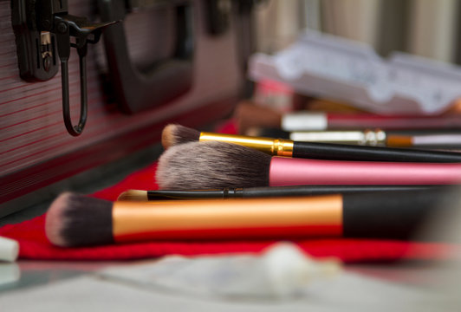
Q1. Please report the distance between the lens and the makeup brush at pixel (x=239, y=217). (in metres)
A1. 0.284 m

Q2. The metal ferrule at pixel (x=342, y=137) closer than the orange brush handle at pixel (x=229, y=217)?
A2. no

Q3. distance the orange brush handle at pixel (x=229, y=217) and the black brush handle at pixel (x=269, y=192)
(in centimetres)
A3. 2.5 cm

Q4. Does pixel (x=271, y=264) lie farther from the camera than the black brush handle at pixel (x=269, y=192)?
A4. no

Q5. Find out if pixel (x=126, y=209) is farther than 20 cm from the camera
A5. yes

